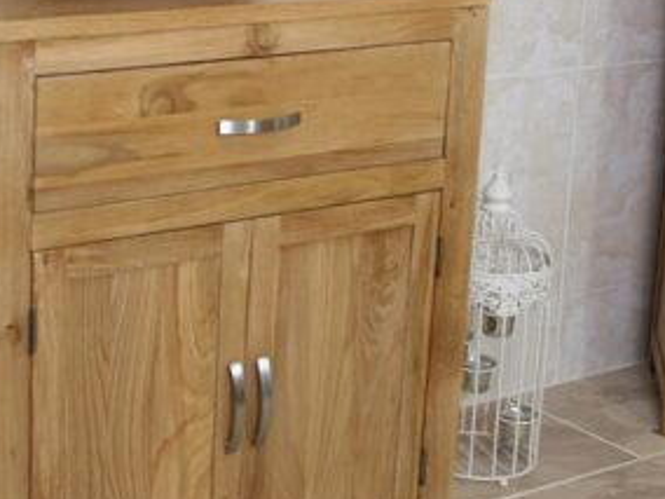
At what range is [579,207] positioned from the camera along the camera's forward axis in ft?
10.8

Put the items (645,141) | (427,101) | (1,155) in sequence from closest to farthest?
1. (1,155)
2. (427,101)
3. (645,141)

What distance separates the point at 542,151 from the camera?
3.19m

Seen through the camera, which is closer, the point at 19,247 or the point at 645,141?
the point at 19,247

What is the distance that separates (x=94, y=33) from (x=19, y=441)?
0.47 m

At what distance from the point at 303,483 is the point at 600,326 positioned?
3.73 ft

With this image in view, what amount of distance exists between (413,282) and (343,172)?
21 centimetres

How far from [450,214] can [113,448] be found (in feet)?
1.80

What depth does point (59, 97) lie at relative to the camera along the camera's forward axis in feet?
6.54

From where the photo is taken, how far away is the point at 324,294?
2.32m

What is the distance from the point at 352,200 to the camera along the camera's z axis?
2.30 metres

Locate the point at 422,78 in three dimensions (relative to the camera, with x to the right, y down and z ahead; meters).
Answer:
(0.11, -0.21, 2.32)

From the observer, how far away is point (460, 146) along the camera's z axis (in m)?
2.39

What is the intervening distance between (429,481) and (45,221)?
74 centimetres

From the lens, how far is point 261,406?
2.28m

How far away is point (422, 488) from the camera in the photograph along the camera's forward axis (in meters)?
2.51

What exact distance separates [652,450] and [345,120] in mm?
1061

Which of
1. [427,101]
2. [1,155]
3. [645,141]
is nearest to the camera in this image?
[1,155]

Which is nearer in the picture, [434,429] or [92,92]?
[92,92]

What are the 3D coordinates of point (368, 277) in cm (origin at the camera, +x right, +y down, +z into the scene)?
(5, 4, 236)

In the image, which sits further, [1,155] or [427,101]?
[427,101]

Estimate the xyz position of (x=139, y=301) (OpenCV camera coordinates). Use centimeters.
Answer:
(-22, 6, 214)

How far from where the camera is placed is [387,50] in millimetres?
2279
